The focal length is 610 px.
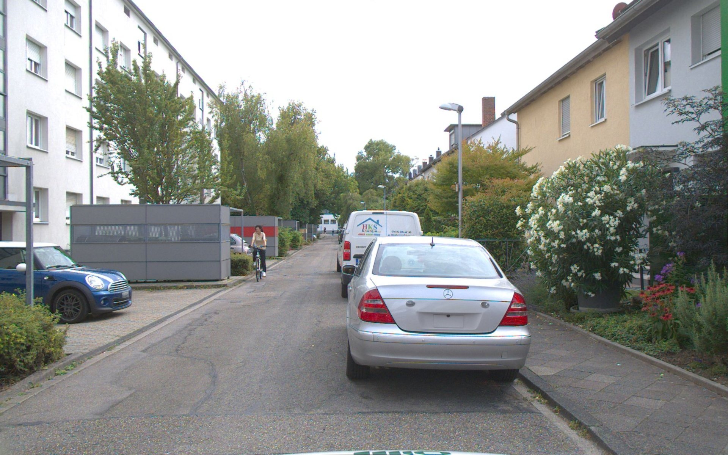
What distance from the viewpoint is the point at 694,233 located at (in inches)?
309

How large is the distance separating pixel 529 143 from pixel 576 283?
14823mm

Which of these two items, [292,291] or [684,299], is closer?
[684,299]

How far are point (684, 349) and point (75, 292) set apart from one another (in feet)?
32.4

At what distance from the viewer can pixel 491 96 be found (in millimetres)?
39179

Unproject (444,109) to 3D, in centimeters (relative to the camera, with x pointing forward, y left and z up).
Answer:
(1600, -194, 285)

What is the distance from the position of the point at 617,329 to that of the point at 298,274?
49.8ft

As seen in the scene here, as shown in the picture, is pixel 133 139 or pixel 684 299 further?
pixel 133 139

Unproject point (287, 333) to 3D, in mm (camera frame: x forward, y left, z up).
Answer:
(9235, 1248, -1570)

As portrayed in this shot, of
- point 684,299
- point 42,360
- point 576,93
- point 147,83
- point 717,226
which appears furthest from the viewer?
point 147,83

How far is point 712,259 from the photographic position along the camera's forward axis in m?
7.59

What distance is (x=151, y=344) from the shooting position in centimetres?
886

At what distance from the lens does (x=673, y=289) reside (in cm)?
753

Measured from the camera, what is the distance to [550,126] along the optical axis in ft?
68.2

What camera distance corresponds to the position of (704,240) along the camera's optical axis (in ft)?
25.6

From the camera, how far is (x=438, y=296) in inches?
215

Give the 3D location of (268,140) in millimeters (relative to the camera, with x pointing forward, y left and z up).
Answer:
(47593, 7919, 6173)

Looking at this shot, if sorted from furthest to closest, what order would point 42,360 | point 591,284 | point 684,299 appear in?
point 591,284, point 42,360, point 684,299

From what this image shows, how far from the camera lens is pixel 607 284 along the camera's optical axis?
30.3ft

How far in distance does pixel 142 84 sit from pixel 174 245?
726cm

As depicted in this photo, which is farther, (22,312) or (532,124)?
(532,124)

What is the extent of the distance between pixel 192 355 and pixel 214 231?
11.4 metres

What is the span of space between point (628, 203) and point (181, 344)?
6.96 metres
